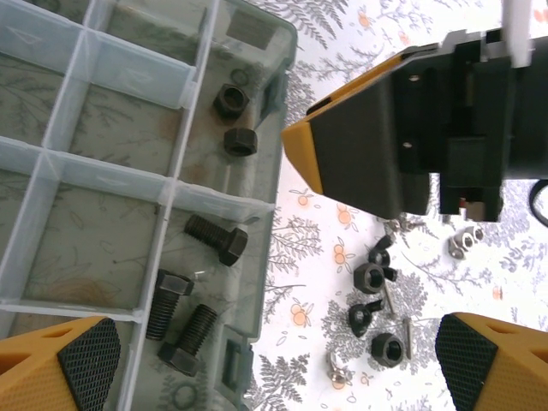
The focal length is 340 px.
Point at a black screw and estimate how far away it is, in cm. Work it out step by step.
Position in the image: (231, 243)
Edge pixels: (194, 215), (240, 253)
Apparent size = √((240 - 194)² + (253 - 215)²) = 60 px
True size ≈ 3.9 cm
Distance = focal length · true size / apparent size = 340 · 3.9 / 60 = 22.1 cm
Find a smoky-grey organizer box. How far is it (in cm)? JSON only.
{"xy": [113, 156], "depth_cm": 22.8}
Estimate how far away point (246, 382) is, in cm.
18.7
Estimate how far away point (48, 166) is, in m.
0.17
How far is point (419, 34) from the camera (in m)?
0.40
